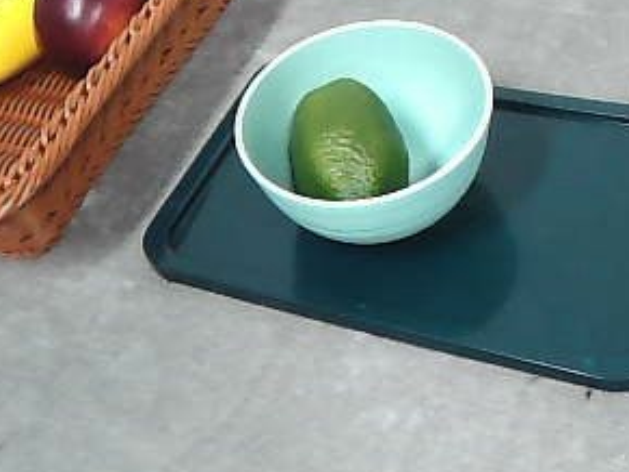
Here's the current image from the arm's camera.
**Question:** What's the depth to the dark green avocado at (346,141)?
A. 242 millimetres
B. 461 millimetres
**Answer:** B

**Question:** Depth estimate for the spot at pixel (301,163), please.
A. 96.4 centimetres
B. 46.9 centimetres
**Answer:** B

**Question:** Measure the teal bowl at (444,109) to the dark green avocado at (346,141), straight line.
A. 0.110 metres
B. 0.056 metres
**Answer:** B

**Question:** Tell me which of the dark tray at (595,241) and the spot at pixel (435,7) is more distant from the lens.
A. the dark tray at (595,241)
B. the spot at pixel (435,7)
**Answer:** B

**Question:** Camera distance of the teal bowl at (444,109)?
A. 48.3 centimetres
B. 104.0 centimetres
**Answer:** A

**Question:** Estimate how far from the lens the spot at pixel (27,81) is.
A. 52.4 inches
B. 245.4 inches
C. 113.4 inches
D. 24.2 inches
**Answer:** D

